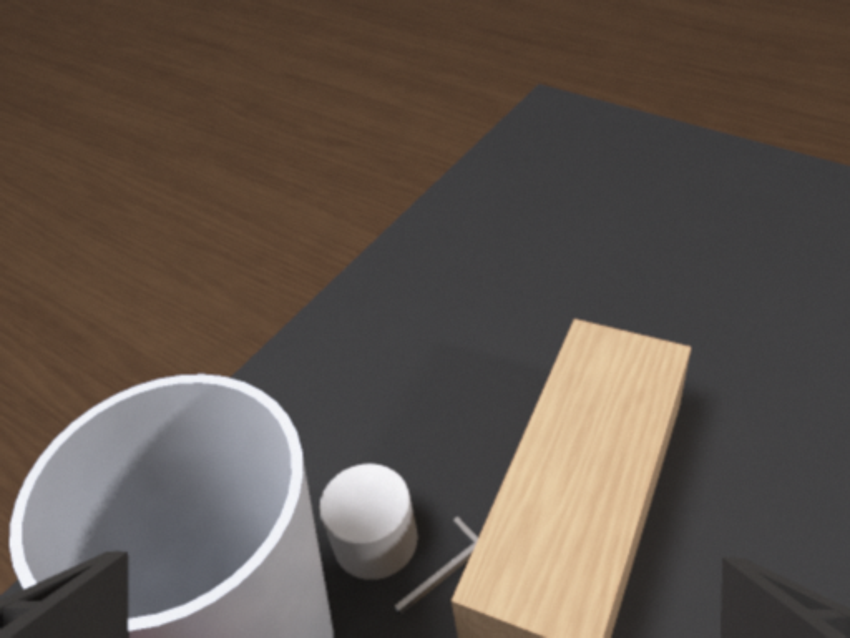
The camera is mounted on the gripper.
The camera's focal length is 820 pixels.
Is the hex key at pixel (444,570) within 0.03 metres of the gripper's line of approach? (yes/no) No
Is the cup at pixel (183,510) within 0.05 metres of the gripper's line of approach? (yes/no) No
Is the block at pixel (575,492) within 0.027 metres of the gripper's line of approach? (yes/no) No
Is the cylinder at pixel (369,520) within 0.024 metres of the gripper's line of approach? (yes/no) No
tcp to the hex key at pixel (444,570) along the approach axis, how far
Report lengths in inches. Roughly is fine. 7 inches
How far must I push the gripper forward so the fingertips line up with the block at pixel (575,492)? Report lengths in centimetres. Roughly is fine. 16 centimetres
